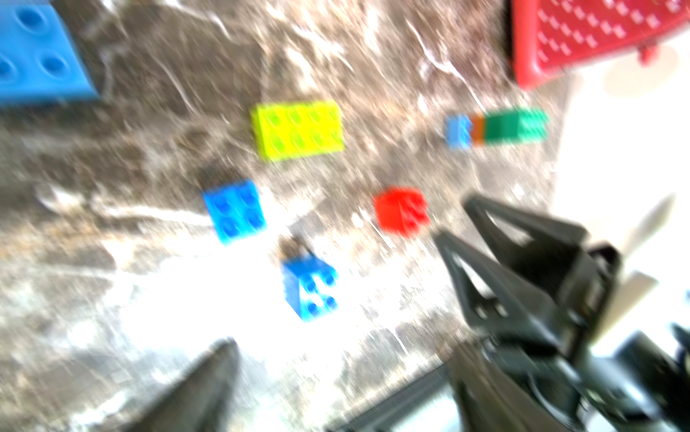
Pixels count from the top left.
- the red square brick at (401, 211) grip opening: 5 centimeters
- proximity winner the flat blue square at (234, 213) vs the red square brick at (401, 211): the flat blue square
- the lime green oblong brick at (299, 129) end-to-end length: 7 centimeters
